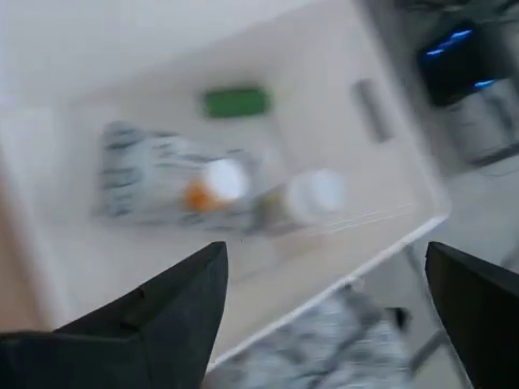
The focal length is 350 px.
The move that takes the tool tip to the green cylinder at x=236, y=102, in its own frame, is 103 millimeters to the left, 3 millimeters up and 428 millimeters forward.
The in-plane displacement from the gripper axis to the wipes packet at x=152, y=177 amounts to 172 millimeters to the left and 61 millimeters down.
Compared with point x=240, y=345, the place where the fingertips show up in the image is higher.
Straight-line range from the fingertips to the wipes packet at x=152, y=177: 324 millimeters.
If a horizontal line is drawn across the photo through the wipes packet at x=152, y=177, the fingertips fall below it.
